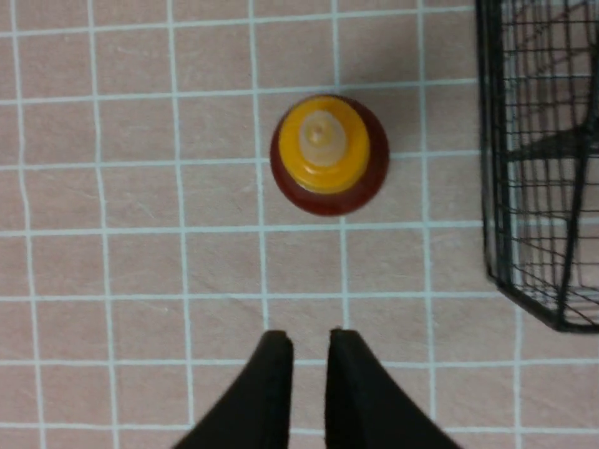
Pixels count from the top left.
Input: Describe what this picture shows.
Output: A dark gripper reaches over a surface with a tile-like grid pattern, where a round dark red and yellow object with a pale tip sits near a black wire mesh basket.
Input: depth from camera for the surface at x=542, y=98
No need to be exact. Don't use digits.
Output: Three hundred twelve millimetres
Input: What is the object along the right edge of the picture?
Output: It is a black wire mesh basket or rack.
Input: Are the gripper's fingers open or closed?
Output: The gripper is slightly open, with a narrow gap between its two fingers.
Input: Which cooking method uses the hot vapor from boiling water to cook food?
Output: Steaming
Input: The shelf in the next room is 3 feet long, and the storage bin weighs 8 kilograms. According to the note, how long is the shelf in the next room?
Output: 3 feet
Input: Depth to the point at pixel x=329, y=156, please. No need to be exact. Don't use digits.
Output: One hundred eighty-seven millimetres
